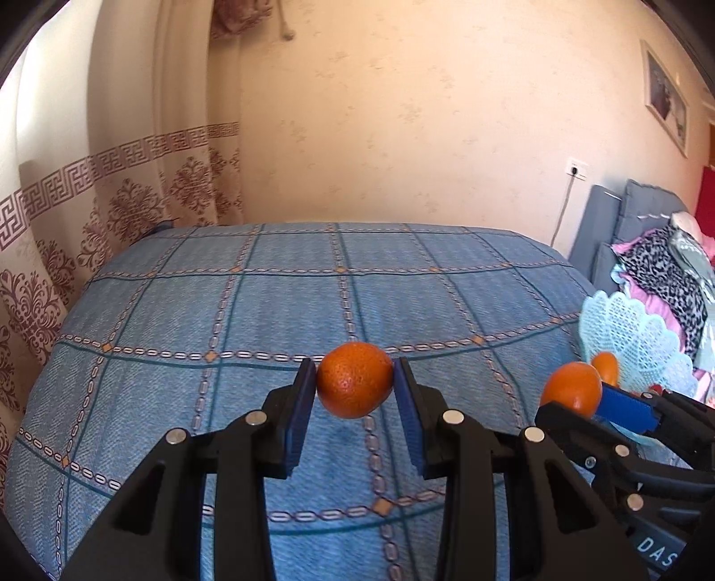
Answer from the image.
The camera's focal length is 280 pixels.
Tell me the distance from the viewpoint to point (549, 415). Report lengths in m.
0.089

From this vantage point, how far off is point (318, 216)? Report lengths in m.
1.031

How far back from the lens is point (389, 419)? Report lengths in m.
0.186

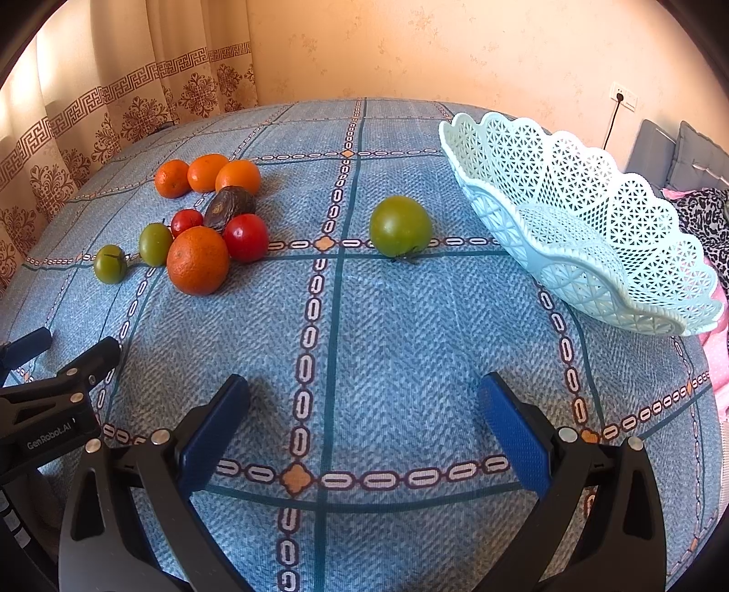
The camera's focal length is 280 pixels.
Tell me the distance from the viewpoint to point (308, 415). Report lengths in m.
0.104

From this vantage point, how far off is point (490, 399)? Report lengths in m.
0.093

How far back from the lens is point (236, 201)? Report lengths in m.
0.157

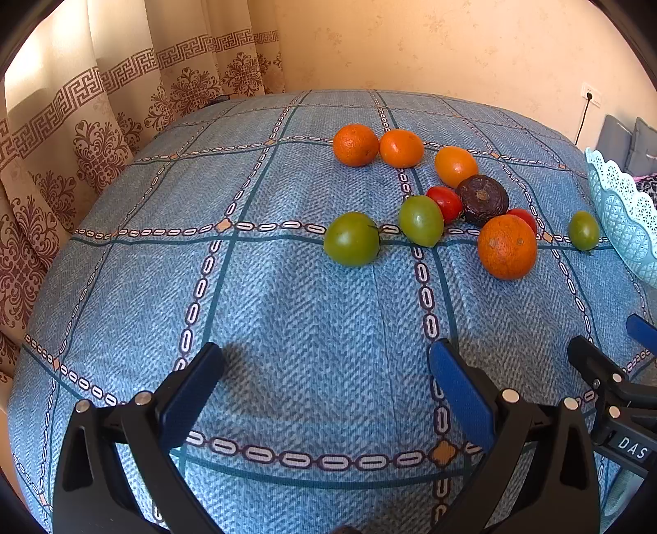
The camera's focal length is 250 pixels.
Tell me the distance from the viewpoint to point (267, 472). Report lengths in m.
0.078

From this vantage point, how far off is point (397, 289)? Report lengths in m.
0.129

How far back from the lens is point (231, 311)? Report lengths in m.
0.123

